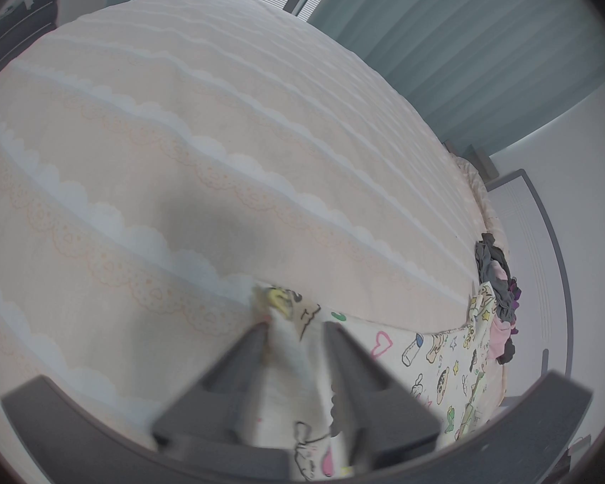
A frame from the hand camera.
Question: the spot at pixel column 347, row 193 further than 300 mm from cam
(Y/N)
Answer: N.

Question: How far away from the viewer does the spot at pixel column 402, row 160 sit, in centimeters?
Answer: That's 30.1 cm.

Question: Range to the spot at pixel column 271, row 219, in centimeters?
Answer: I'd say 12.1 cm.

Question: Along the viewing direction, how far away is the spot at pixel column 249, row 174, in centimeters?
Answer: Roughly 12.2 cm from the viewpoint.

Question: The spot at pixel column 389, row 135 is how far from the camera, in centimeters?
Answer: The depth is 31.4 cm.

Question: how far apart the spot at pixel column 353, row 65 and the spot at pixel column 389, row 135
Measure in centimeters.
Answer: Roughly 38.9 cm.

